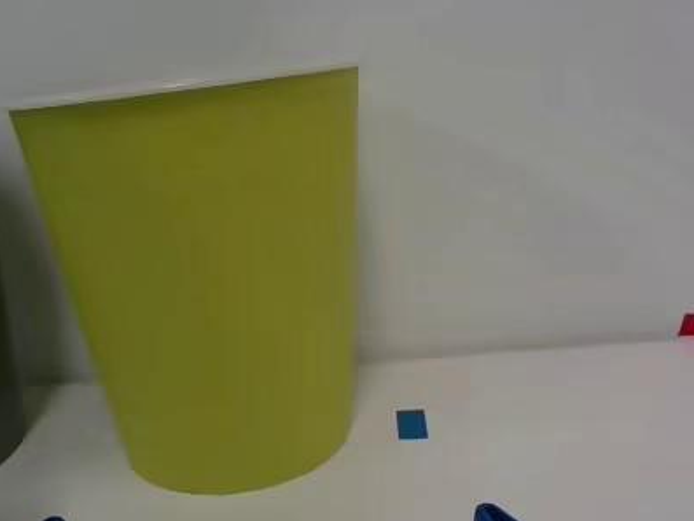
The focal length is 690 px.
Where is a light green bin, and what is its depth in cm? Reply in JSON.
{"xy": [214, 280], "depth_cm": 35.1}
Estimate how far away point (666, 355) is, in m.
0.52
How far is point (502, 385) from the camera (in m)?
0.50
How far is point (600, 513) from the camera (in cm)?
35.9
